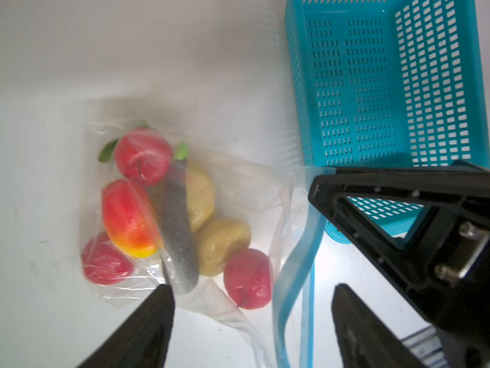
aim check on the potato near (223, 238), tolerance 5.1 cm Nope.
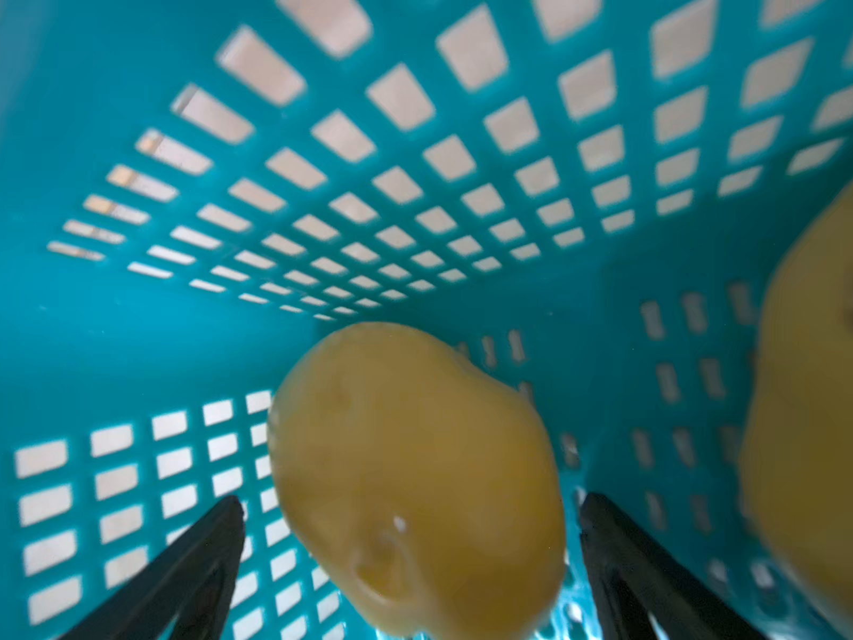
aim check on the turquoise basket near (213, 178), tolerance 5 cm Nope.
